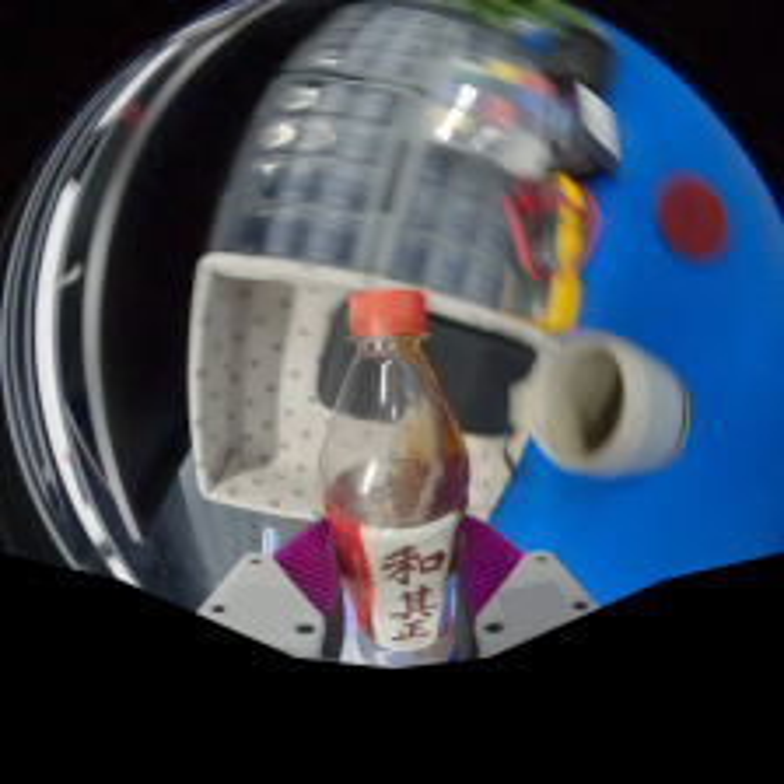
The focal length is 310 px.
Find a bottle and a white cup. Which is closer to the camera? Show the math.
Bottle: pixel (393, 453), depth ≈ 9.7 cm
White cup: pixel (596, 404), depth ≈ 17.5 cm
Compare the depths: 9.7 < 17.5
Closer to the camera: bottle
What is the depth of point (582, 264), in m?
0.255
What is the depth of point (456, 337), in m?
0.259
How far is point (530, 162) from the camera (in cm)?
23.8
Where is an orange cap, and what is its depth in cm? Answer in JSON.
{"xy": [386, 313], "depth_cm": 9.6}
